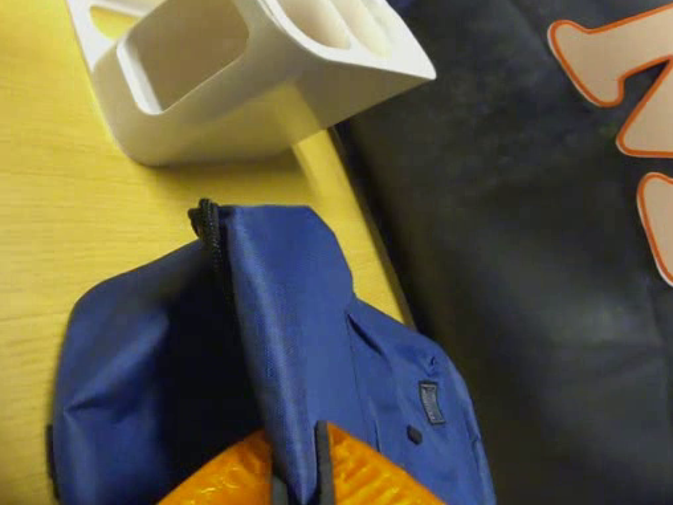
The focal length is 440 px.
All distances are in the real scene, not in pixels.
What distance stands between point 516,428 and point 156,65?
630 millimetres

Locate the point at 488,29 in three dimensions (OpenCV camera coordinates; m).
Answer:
(0.197, -0.316, 0.443)

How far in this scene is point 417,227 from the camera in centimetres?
56.5

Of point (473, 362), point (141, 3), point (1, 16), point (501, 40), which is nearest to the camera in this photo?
point (1, 16)

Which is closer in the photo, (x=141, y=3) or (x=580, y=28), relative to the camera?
(x=141, y=3)

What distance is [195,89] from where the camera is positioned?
207 mm

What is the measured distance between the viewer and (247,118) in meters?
0.242

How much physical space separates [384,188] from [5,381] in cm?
53.3

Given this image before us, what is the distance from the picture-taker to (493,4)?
1.402 feet

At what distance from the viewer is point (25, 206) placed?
0.567 feet

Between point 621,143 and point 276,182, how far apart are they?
0.393 metres

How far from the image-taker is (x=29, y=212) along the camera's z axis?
0.571 feet

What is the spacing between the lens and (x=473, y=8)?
444 millimetres

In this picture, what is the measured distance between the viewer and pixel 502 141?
473 millimetres

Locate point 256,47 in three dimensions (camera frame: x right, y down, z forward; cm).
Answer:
(-3.8, -11.6, 18.6)

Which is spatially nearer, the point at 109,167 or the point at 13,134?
the point at 13,134

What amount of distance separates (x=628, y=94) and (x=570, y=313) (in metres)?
0.303

